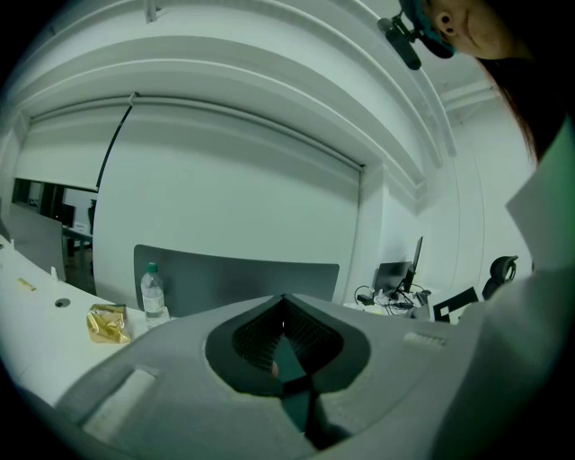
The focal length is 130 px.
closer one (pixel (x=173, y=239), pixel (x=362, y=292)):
pixel (x=173, y=239)
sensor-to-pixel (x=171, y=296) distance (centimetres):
34.6
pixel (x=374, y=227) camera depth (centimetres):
91.5
